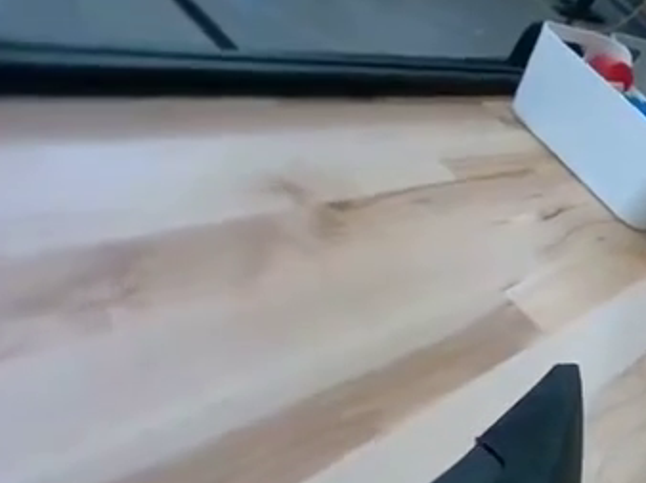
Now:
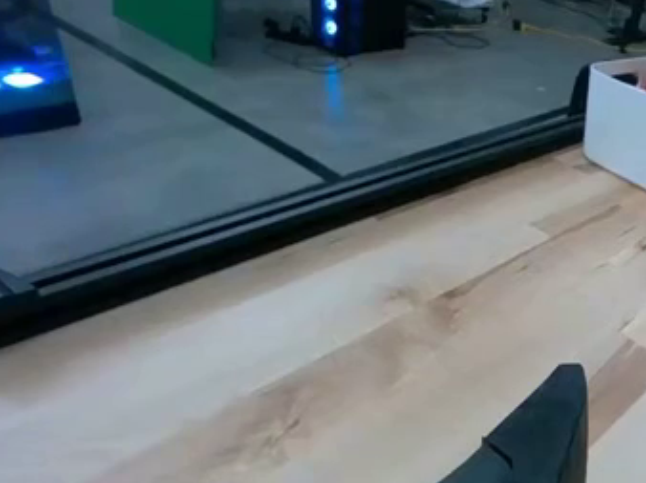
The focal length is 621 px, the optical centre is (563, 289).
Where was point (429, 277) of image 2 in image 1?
[320, 180]
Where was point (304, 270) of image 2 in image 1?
[181, 130]
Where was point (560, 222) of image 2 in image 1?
[472, 167]
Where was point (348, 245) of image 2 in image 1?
[239, 119]
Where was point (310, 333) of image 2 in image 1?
[171, 199]
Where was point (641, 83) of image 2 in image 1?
[587, 57]
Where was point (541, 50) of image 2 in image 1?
out of view
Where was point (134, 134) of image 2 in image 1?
out of view
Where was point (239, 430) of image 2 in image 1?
[58, 282]
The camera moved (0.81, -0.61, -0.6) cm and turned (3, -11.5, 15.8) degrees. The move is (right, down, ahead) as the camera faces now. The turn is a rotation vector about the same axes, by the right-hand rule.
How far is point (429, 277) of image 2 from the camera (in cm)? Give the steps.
Same point in image 1: (320, 180)
Lens distortion: small
Without the rotation = (320, 180) rotated by (-3, 11.5, -15.8) degrees = (440, 267)
Disparity in x = 440 - 429 = 11 px
Pixels from centre = 440 - 563 = -123 px
Depth = (focal length · move right - pixels from centre · move ahead) / disparity = (621 · 0.81 - (-123) · (-0.6)) / 11 = (503.01 - 73.8) / 11 = 429.21 / 11 = 39.0 cm
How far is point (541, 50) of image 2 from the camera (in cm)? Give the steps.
Same point in image 1: out of view, so can't triangulate
Estimated depth ≈ 422.7 cm
